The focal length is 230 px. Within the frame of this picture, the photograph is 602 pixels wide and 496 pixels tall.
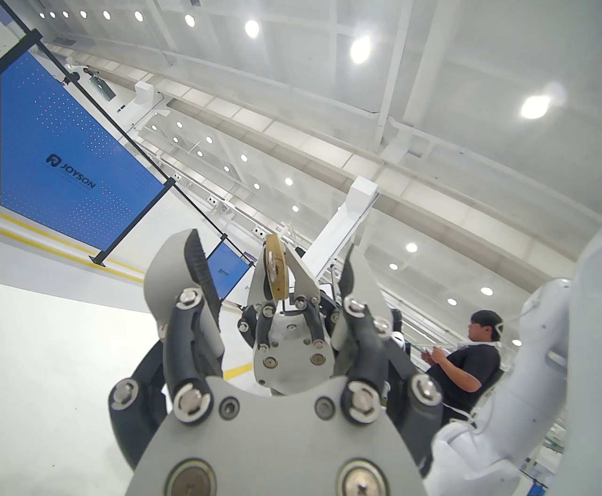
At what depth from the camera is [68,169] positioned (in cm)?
163.5

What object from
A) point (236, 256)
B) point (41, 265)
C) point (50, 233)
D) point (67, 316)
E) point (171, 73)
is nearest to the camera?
point (67, 316)

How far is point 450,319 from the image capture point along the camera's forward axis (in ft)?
23.770

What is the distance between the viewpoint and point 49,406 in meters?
0.241

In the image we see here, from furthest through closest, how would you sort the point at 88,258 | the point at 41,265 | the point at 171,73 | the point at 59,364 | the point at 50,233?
1. the point at 171,73
2. the point at 88,258
3. the point at 50,233
4. the point at 41,265
5. the point at 59,364

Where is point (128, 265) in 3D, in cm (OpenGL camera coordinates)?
(-183.1, -17.7, -257.5)

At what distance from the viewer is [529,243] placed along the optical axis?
4.267m

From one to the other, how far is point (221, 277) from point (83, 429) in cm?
412.0

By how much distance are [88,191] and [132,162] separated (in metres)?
0.443

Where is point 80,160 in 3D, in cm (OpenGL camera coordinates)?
(-161.0, 70.7, -166.8)

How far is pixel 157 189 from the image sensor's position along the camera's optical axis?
2.357 metres

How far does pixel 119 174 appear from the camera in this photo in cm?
196.3

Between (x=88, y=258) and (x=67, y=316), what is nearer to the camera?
(x=67, y=316)

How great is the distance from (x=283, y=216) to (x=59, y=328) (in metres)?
8.066

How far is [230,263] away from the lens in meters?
4.235

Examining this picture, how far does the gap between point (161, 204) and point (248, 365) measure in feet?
7.257

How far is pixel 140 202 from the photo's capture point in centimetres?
227.2

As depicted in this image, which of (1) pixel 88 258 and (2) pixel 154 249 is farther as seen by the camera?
(2) pixel 154 249

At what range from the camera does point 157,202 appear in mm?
2422

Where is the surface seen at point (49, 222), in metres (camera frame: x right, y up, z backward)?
(-1.920, 0.226, -1.705)

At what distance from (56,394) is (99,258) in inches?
99.05

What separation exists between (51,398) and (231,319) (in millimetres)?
4043
